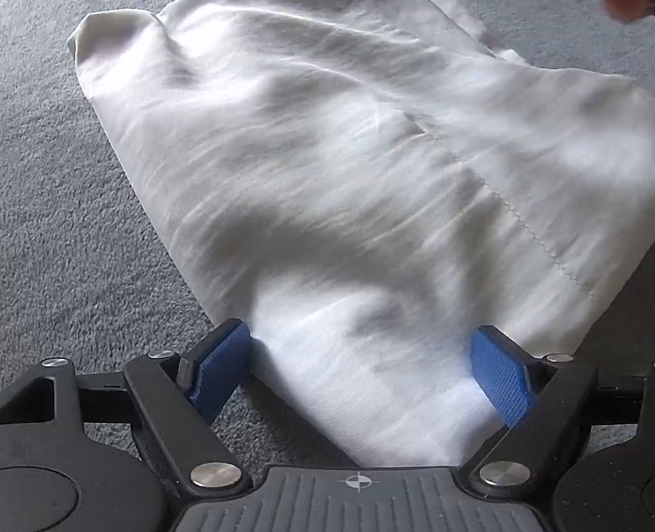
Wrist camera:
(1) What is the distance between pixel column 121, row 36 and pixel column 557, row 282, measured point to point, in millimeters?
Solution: About 233 mm.
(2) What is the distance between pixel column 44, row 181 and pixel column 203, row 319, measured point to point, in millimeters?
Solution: About 104 mm.
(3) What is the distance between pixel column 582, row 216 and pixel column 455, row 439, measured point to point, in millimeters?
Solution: About 99 mm.
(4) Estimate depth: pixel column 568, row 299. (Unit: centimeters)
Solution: Pixel column 568, row 299 sits about 15.8 cm away.
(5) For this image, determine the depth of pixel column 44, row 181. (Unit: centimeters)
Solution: Its depth is about 19.0 cm.
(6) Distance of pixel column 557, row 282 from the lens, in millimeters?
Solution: Maybe 161 mm.
